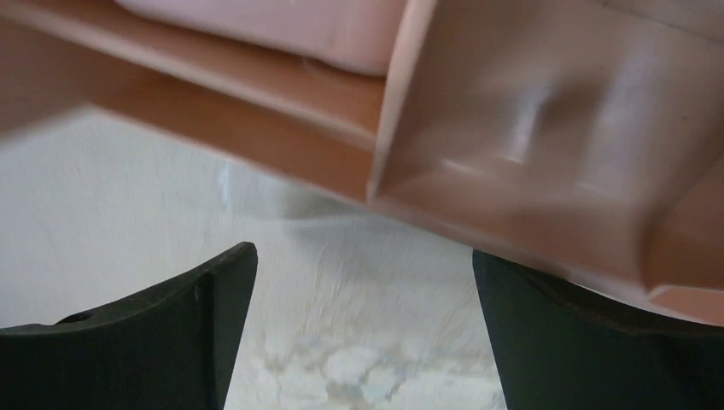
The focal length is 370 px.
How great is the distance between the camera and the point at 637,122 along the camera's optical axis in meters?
0.103

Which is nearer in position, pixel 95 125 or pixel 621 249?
pixel 621 249

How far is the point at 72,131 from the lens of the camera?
159 mm

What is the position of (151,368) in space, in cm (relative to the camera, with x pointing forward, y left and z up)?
(7.7, 4.6, -3.3)

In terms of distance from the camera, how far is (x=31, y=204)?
0.623 ft

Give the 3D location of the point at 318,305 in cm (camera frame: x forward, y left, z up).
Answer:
(18.9, 2.6, -4.8)

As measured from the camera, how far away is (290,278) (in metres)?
0.182

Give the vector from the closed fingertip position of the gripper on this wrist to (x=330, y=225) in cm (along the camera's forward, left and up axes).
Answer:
(0.9, 1.5, 0.9)

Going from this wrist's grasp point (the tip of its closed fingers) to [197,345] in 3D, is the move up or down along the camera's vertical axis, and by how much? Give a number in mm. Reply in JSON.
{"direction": "down", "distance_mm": 21}

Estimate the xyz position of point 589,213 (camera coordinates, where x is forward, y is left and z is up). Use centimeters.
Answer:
(11.6, -7.0, -0.1)

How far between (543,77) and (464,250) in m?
0.075

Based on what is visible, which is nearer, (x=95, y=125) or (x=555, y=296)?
(x=555, y=296)

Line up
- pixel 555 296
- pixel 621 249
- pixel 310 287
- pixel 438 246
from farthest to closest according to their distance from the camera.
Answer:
pixel 310 287 > pixel 438 246 > pixel 621 249 > pixel 555 296

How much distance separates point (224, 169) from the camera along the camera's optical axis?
154mm

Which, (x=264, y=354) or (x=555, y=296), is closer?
(x=555, y=296)

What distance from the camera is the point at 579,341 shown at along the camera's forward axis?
0.076 m

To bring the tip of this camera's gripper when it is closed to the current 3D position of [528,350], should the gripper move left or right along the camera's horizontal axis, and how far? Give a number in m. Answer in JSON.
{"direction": "right", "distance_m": 0.045}

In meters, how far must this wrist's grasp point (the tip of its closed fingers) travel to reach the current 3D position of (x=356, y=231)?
0.011

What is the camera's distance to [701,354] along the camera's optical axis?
0.049 meters

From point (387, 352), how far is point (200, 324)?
123 millimetres

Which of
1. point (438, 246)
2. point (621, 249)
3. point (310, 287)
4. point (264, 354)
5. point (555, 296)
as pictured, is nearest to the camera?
point (555, 296)

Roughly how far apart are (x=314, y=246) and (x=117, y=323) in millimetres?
101

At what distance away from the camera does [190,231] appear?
178 mm

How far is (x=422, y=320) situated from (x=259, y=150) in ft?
0.374

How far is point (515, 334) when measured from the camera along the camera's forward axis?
0.109m

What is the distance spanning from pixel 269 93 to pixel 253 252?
6.9 cm

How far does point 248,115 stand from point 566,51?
0.095 meters
